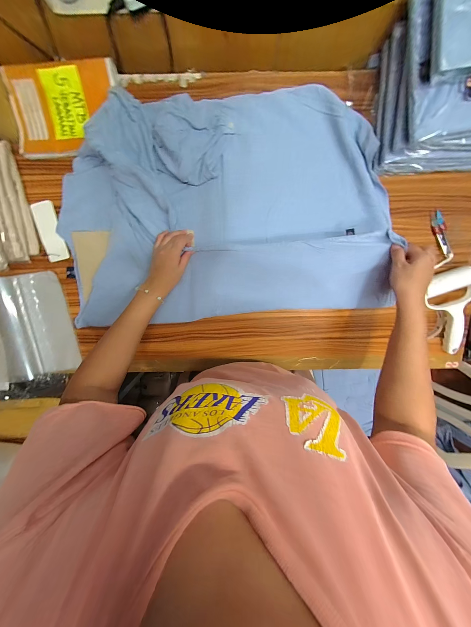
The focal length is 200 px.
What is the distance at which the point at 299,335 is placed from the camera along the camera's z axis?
48.2 centimetres

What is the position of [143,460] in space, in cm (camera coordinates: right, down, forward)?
(-8.1, 12.9, 17.9)

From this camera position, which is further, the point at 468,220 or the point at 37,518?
the point at 468,220

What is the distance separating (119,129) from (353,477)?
0.60 metres

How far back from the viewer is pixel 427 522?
6.23 inches

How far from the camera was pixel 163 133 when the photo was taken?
361mm

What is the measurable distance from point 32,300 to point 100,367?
0.33 meters

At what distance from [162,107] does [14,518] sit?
57.3cm

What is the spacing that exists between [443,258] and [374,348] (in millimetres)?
243

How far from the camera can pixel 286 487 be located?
0.547ft

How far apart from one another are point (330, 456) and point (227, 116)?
1.827ft

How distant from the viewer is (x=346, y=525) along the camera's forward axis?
0.15 metres

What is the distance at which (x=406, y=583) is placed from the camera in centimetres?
13.1

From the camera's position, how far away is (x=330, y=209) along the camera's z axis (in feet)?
1.42

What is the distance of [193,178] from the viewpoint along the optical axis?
15.82 inches

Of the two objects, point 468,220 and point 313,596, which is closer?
point 313,596

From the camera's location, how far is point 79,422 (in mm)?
250

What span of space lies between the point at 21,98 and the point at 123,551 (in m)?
0.70

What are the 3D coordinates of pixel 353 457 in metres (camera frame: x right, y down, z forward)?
(0.112, 0.138, 0.195)

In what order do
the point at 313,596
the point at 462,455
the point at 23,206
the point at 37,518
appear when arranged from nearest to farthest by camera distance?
the point at 313,596 < the point at 37,518 < the point at 23,206 < the point at 462,455

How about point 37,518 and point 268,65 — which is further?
point 268,65

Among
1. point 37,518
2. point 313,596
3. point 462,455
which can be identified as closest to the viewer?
point 313,596

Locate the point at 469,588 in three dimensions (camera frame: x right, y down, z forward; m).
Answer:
(0.148, 0.174, 0.129)
